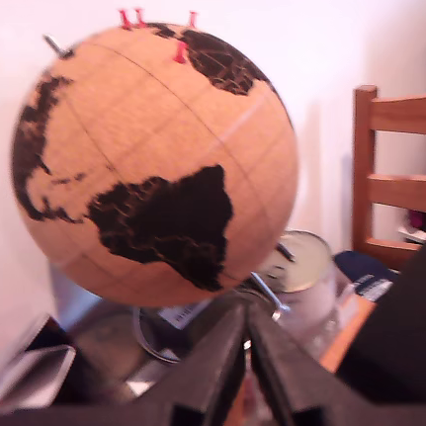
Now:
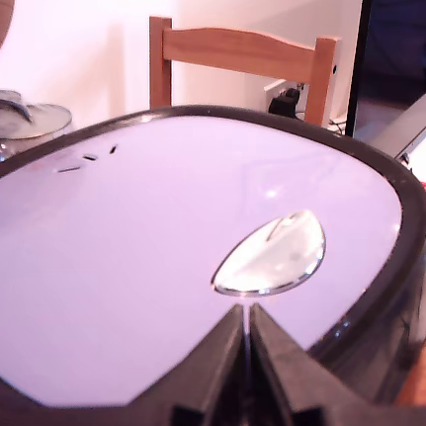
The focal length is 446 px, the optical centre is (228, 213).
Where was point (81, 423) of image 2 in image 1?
on the gripper
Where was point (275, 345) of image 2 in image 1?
on the gripper
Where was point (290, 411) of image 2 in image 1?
on the gripper
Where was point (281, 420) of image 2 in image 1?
on the gripper
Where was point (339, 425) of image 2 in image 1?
on the gripper
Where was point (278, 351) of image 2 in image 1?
on the gripper
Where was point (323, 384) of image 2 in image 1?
on the gripper
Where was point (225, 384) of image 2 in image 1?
on the gripper
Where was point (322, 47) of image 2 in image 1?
out of view
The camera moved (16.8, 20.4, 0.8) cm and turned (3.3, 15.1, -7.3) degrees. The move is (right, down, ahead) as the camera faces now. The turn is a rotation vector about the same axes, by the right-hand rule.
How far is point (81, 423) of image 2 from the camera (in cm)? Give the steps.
In image 1: it moves with the camera, so can't triangulate
Depth ~ 5.6 cm
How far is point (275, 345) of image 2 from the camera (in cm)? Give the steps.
In image 1: it moves with the camera, so can't triangulate
Depth ~ 10.3 cm
